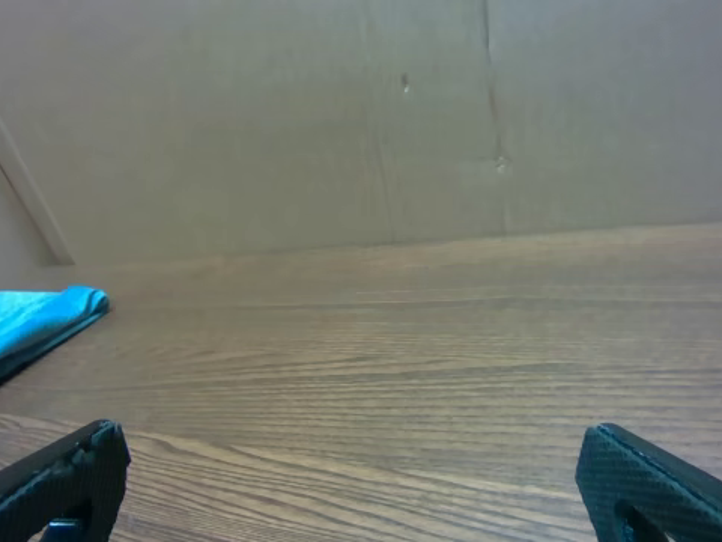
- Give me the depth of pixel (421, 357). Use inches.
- About 17.1 in.
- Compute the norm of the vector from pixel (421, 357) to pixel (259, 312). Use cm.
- The distance is about 23.4 cm.
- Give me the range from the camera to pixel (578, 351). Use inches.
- It's roughly 15.5 in from the lens.
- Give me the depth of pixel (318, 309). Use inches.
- Pixel (318, 309) sits about 21.9 in away.
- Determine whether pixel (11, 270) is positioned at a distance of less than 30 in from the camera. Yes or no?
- No.
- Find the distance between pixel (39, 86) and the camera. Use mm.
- Estimated at 773 mm.
